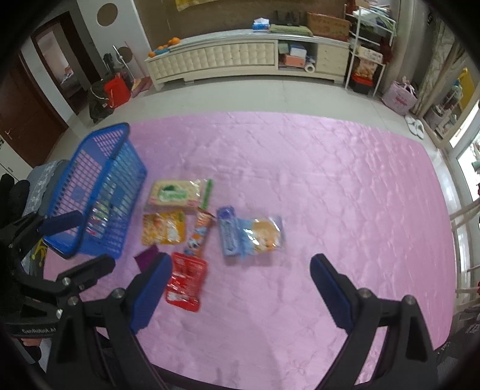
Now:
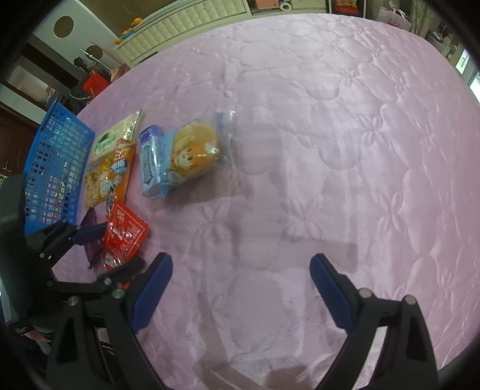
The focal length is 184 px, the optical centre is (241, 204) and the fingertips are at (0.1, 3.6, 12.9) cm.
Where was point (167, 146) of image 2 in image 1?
[247, 230]
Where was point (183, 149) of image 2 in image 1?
[261, 238]
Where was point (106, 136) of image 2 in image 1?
[171, 187]
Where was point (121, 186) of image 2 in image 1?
[202, 244]
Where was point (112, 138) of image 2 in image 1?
[181, 194]
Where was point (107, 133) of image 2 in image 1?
[172, 185]
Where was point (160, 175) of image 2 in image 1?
[244, 249]
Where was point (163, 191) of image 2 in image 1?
[242, 257]
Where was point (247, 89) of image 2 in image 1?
[293, 198]
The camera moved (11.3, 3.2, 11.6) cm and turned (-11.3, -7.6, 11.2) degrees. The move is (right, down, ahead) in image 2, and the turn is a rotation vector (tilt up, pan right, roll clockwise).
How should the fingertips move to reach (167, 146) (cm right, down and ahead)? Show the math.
In image 1: (247, 230)
Lens distortion: too large to triangulate
Depth by eye ~ 14.8 cm
Right of the camera ~ -6.6 cm
Down from the camera ~ -5.2 cm
Offset = (right, down, depth) - fingertips = (-6.6, -5.2, 14.8) - (0.1, 3.6, 12.9) = (-6.7, -8.8, 1.9) cm
Is that point where the fingertips would close? no
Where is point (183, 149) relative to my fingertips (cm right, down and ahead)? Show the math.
In image 1: (261, 238)
Lens distortion: small
With the camera's turn undone = (261, 238) rotated by (11.3, 7.6, -11.2) degrees = (288, 195)
Parallax in x = 288 - 183 = 105 px
Pixels from centre = 288 - 241 = 47 px
Depth = (focal length * move right - pixels from centre * move ahead) / parallax = (184 * 11.3 - 47 * 11.6) / 105 = (2079.2 - 545.2) / 105 = 1534 / 105 = 14.6 cm
Right of the camera ~ -5.0 cm
Down from the camera ~ -4.7 cm
Offset = (right, down, depth) - fingertips = (-5.0, -4.7, 14.6) - (0.1, 3.6, 12.9) = (-5.1, -8.3, 1.7) cm
Is that point where the fingertips would close? no
